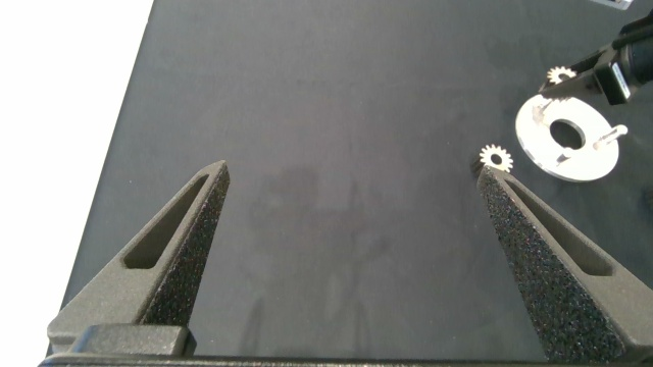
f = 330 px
Find the depth of the disc at <535, 138>. 45.1 cm.
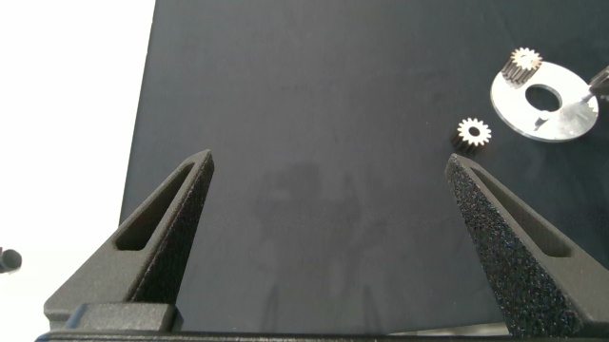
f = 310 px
Find the depth of the loose gear at <473, 132>. 41.1 cm.
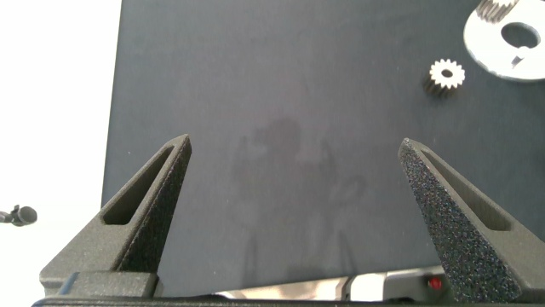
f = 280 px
Find the depth of the disc at <481, 45>. 38.5 cm.
